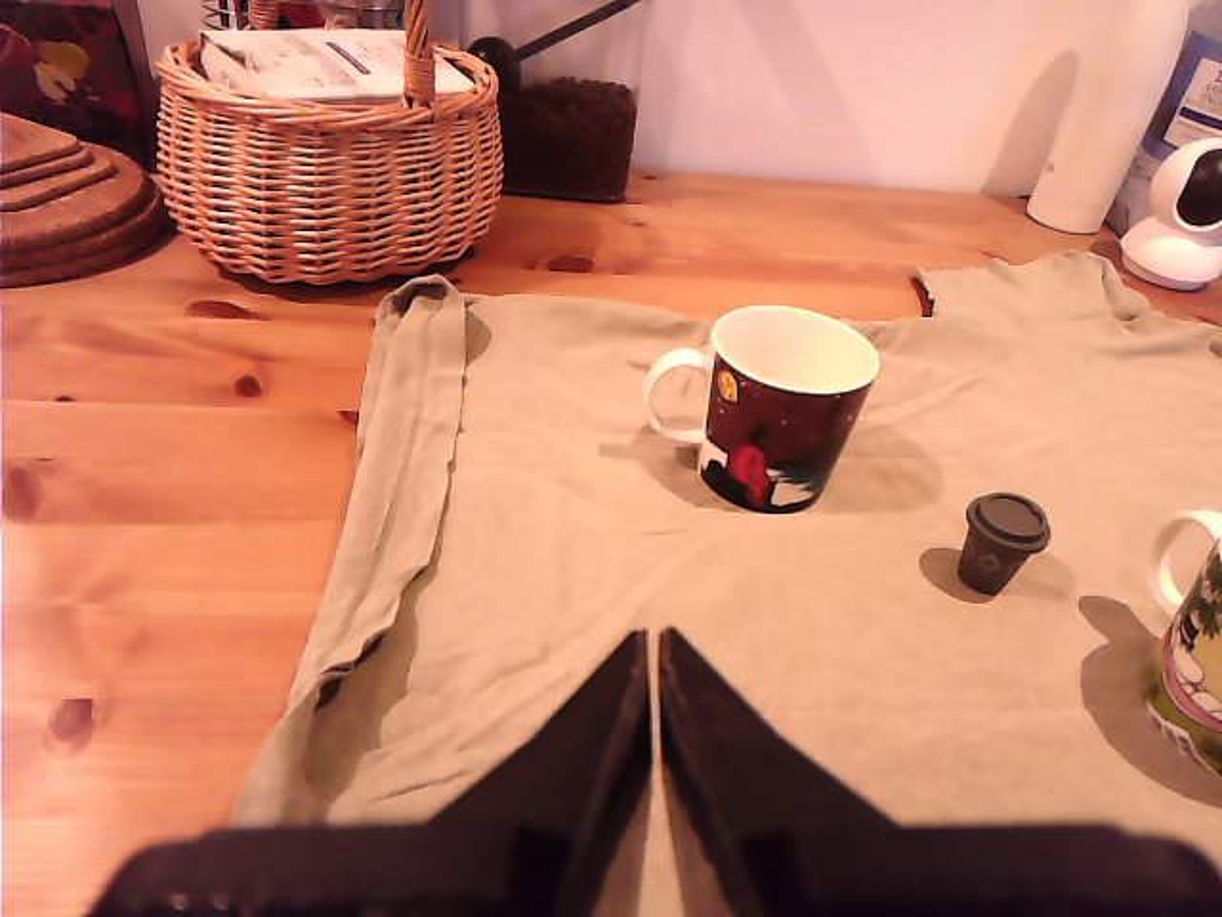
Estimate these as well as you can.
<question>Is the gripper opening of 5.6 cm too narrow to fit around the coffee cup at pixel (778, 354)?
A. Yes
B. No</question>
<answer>A</answer>
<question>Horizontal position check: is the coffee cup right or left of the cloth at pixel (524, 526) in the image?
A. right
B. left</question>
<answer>A</answer>
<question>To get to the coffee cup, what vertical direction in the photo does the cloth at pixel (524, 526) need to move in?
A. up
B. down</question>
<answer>A</answer>
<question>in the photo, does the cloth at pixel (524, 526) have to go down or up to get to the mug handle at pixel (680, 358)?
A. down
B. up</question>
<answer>B</answer>
